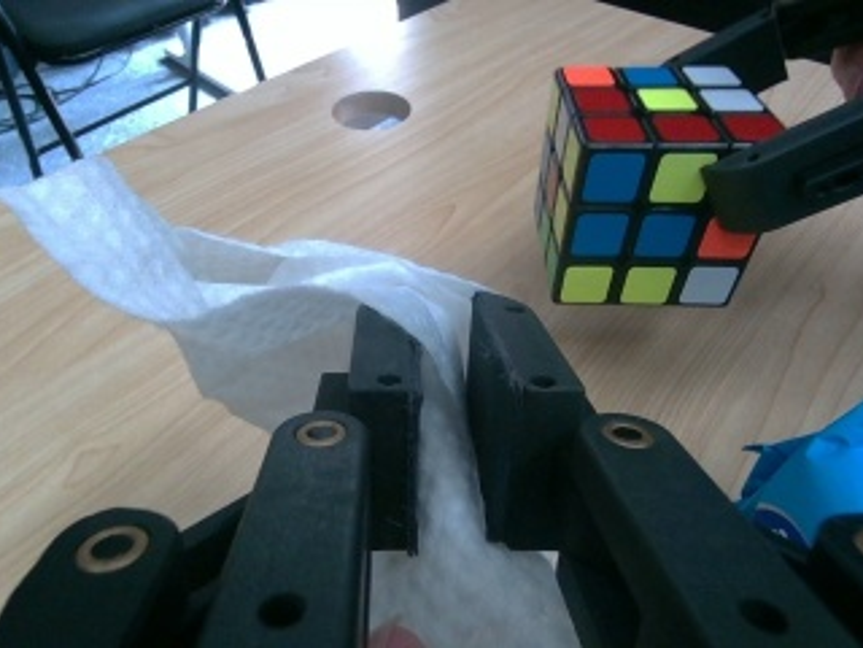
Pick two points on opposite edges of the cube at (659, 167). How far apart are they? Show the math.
True size ≈ 7.3 cm
Endpoints: (659, 68), (659, 303)
Apparent size = 303 - 68 = 235 px
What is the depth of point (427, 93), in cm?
38.2
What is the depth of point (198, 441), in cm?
21.2
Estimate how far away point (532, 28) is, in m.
0.444
